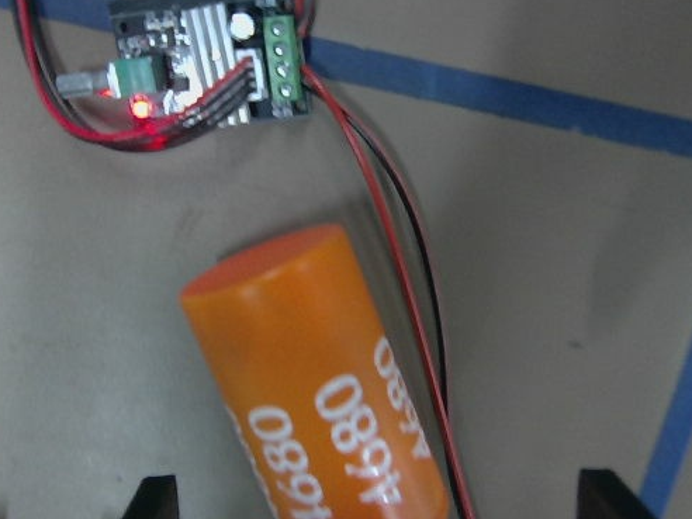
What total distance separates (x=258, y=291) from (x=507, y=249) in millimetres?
81

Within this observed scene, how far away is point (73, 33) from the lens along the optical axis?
176mm

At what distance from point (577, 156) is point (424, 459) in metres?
0.09

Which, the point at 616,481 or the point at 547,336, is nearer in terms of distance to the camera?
the point at 616,481

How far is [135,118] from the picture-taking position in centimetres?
17.8

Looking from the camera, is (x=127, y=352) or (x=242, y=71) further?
(x=127, y=352)

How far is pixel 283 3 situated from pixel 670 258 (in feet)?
0.43

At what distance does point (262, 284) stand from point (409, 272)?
60 millimetres

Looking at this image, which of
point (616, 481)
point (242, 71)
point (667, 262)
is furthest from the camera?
point (667, 262)

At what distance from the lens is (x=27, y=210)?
18.7 cm

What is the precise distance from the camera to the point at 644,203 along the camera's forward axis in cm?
18.8

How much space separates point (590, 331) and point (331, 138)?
95 millimetres

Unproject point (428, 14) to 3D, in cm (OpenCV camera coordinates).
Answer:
(2.2, -6.6, 17.7)

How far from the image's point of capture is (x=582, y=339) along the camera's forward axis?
19.7cm

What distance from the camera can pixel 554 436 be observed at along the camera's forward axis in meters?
0.20

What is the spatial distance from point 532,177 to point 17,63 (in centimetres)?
14.8

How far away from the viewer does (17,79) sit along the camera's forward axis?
179 millimetres

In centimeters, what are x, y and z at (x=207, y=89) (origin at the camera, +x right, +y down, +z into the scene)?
(-3.7, -4.5, 17.2)

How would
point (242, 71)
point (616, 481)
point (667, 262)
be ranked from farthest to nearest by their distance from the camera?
point (667, 262) > point (242, 71) > point (616, 481)

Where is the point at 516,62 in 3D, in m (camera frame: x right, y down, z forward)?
(0.047, -0.054, 0.179)

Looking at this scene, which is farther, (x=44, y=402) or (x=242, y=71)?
(x=44, y=402)

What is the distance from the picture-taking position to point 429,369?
7.74 inches

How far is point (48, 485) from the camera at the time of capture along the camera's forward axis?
0.20 metres
